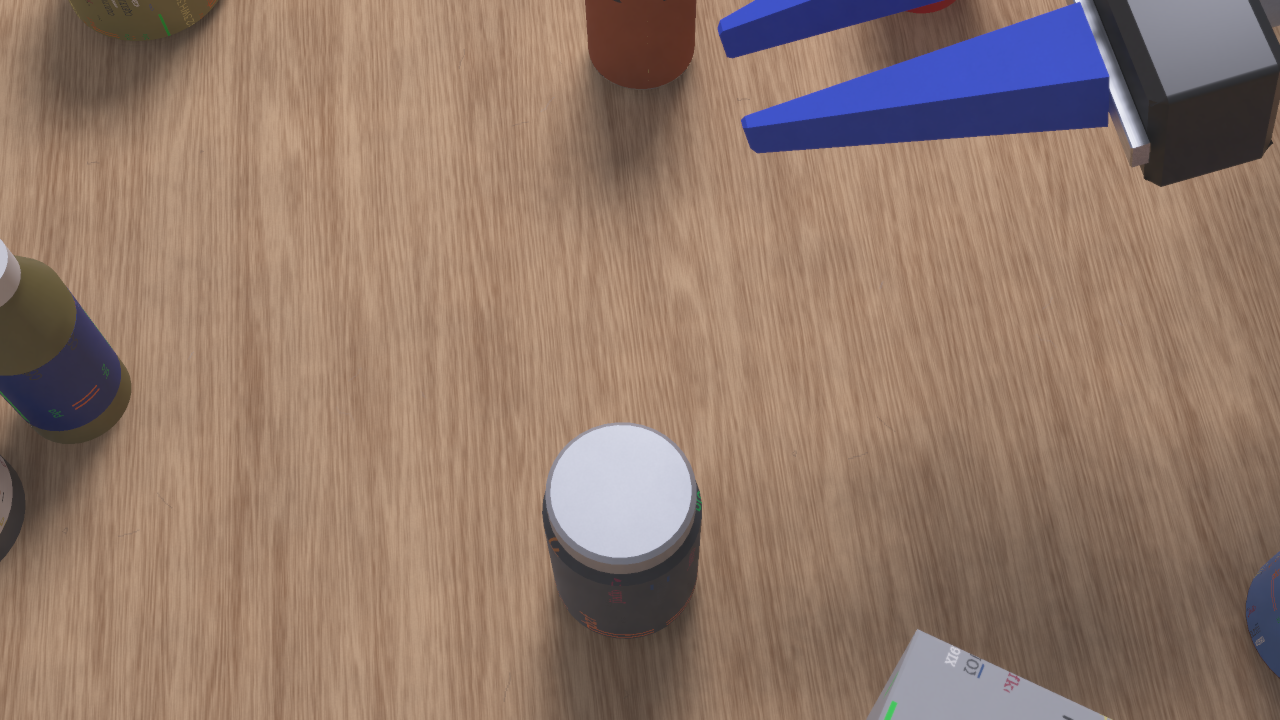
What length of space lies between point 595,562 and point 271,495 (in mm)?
185

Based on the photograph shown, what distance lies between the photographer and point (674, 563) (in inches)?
22.27

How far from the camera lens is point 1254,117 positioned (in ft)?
1.474

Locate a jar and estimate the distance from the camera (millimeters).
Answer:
(623,529), 551 millimeters

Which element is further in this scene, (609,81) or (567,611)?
(609,81)

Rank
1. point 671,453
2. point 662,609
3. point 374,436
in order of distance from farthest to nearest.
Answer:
point 374,436 > point 662,609 > point 671,453

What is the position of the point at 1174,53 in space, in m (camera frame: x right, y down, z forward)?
(0.154, -0.088, 0.439)

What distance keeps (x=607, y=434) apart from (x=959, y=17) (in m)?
0.335

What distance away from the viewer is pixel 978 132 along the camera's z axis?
1.590ft

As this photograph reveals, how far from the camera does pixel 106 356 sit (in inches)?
25.83

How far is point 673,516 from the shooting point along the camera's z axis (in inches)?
21.79

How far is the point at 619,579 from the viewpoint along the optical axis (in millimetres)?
562

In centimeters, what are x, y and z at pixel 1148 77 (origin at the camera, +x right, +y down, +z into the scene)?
(14.7, -8.2, 44.1)

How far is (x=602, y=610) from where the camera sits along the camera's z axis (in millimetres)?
596

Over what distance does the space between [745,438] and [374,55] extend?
0.275 meters

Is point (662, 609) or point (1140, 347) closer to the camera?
point (662, 609)

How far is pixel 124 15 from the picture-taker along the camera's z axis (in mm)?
745

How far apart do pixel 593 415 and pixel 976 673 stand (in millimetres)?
356
